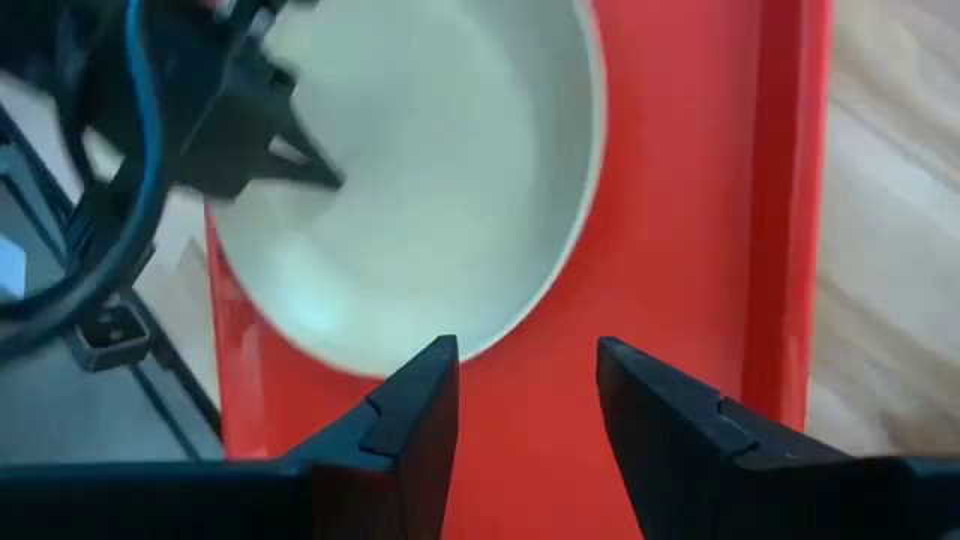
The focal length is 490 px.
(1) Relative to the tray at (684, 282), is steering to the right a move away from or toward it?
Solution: toward
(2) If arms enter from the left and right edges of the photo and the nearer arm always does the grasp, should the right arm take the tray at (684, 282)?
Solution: yes
